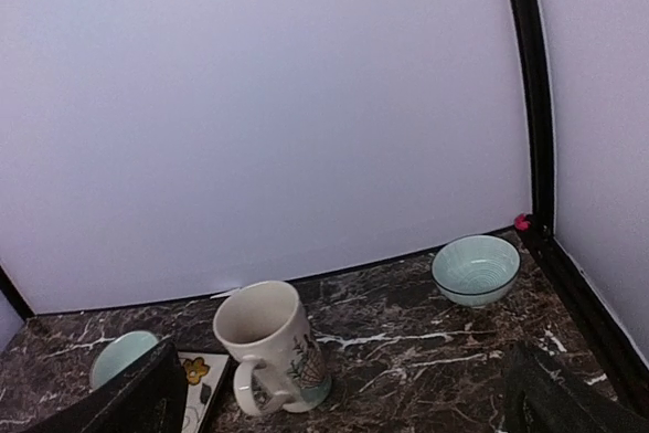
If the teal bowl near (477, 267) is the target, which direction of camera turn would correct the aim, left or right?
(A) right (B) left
A
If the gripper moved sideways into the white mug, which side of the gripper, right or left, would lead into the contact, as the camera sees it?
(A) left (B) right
A
